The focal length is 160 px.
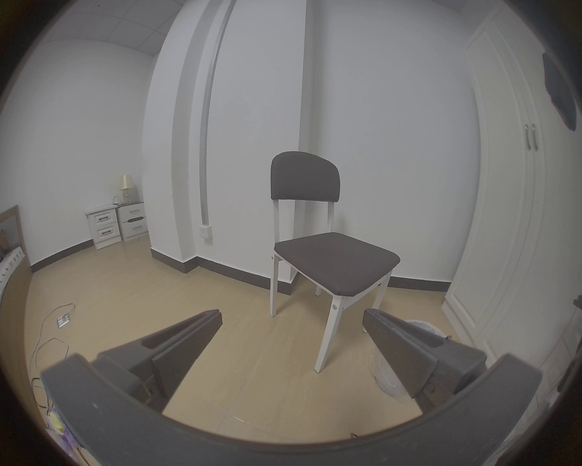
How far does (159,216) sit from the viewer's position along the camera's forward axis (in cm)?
98.0

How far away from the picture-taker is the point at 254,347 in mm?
586

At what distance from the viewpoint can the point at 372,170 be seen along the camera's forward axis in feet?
2.847

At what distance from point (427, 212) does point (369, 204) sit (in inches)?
16.39

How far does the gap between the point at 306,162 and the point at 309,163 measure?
21 mm

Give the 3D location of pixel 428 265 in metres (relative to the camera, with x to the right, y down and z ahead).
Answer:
(1.004, 0.238, 0.907)

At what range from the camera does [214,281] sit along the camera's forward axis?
1.010 m

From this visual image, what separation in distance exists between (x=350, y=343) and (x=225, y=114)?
1402mm

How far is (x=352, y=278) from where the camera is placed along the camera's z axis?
392 millimetres

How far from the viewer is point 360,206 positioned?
0.956m

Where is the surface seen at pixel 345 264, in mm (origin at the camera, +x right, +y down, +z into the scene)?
(166, 96, 465)

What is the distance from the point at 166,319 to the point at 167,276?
46.2 cm

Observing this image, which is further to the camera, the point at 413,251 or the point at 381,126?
the point at 413,251

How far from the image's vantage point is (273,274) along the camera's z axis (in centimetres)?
68.3

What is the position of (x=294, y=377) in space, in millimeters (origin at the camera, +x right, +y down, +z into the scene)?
(12, 552, 467)

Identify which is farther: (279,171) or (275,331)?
(275,331)

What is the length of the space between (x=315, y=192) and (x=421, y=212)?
0.765m

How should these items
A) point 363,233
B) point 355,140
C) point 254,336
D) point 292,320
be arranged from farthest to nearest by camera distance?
1. point 363,233
2. point 355,140
3. point 292,320
4. point 254,336

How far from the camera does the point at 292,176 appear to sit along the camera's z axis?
0.592 meters

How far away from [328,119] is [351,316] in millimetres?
1197

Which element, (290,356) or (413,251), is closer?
(290,356)

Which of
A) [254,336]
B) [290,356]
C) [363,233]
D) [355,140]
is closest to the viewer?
[290,356]

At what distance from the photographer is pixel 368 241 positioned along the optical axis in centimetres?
100.3
